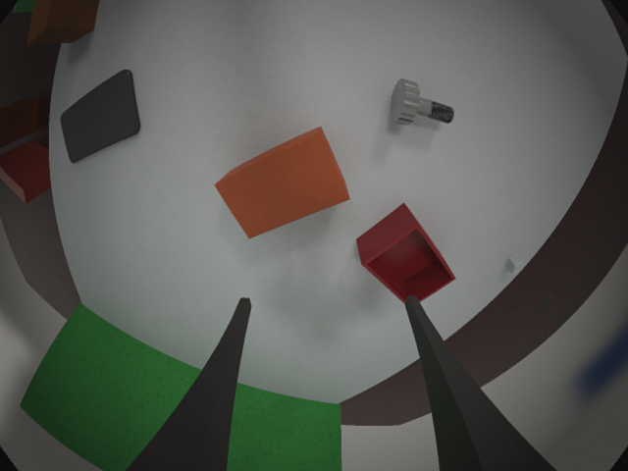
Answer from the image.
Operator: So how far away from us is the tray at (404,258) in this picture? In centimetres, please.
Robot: Approximately 26.2 cm
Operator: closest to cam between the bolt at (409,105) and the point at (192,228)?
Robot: The bolt at (409,105)
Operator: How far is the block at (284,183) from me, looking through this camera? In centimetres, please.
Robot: Approximately 17.6 cm
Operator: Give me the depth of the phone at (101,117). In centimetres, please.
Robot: Approximately 16.5 cm
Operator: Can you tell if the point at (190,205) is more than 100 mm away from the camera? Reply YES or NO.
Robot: YES
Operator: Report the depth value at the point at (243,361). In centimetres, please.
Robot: Approximately 42.4 cm
